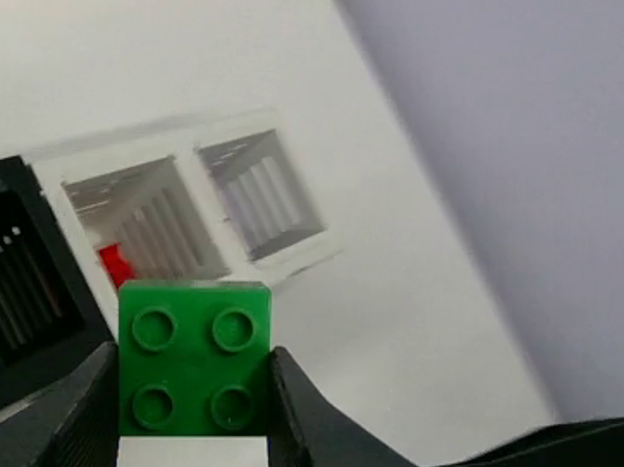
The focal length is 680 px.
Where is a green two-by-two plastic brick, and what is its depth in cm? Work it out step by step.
Pixel: (195, 359)
Edges: (195, 282), (195, 435)
Size in the image = 435 - 282 = 153 px
Physical size ≈ 3.1 cm
Depth = focal length · physical size / size in the image = 680 · 3.1 / 153 = 13.8 cm
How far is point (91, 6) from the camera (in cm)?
56.7
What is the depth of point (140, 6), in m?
0.602
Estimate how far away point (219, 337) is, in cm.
13.5
